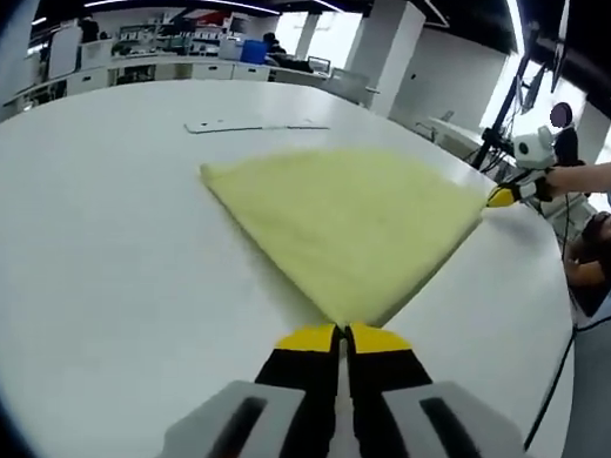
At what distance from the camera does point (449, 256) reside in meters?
0.23

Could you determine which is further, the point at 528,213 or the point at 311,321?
the point at 528,213

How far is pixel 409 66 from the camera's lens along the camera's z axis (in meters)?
3.96

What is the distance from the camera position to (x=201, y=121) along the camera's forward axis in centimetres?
36.8

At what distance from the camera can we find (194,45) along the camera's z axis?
415.6 cm

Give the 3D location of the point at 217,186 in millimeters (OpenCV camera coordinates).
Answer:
(-86, -41, 230)

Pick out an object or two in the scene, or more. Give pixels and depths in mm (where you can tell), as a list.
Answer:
- yellow garment (344,221): 215 mm
- white table (92,274)

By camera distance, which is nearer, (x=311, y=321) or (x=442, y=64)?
(x=311, y=321)

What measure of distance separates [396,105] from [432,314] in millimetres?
5361

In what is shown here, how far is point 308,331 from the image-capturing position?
4.16 inches

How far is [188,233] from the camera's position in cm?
17.6

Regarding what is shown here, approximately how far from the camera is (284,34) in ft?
17.65

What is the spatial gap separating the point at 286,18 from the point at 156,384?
312.42 inches

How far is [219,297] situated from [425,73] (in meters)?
5.35

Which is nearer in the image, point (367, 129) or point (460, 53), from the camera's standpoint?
point (367, 129)

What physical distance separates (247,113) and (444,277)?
45.4 cm

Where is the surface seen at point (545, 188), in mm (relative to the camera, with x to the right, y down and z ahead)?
(426, -70, 282)

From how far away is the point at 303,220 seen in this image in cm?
20.6
